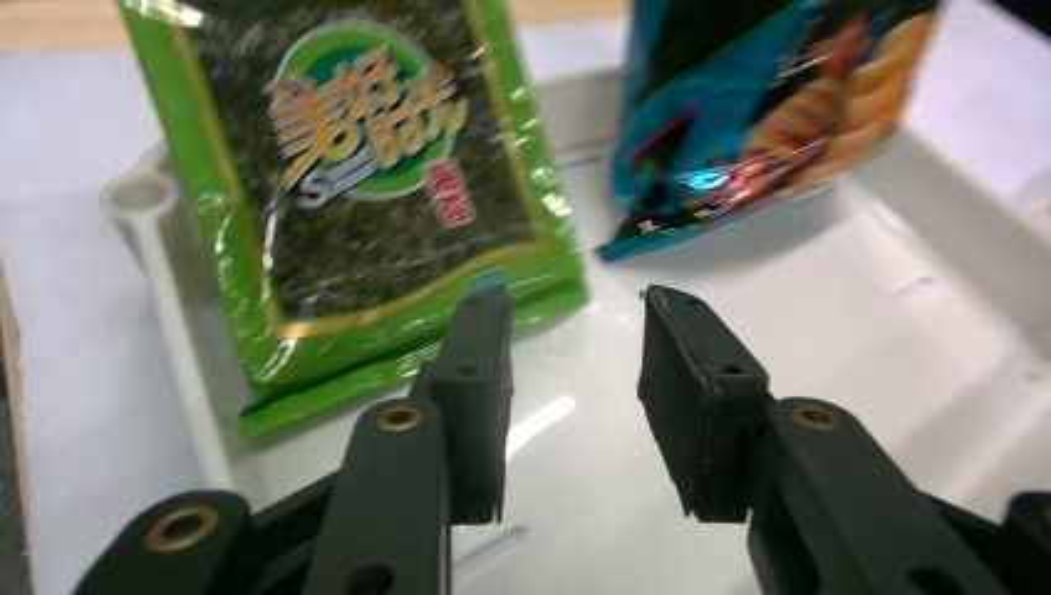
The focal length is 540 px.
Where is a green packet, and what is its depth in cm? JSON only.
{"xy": [348, 105], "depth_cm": 15.2}
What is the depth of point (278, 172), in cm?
14.2
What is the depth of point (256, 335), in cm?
13.6
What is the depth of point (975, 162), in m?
0.341
